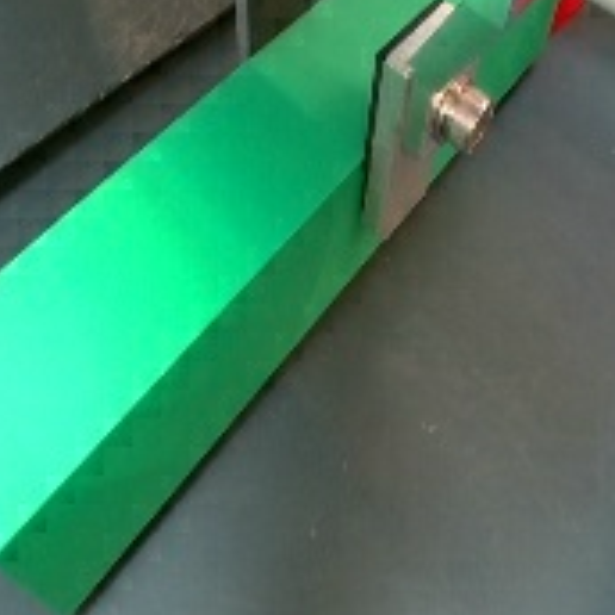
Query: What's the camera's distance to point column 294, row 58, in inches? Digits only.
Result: 6.0
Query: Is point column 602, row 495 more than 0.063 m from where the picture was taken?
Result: Yes.
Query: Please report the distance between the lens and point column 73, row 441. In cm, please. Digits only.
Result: 10.5
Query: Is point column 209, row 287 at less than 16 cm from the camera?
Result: Yes.
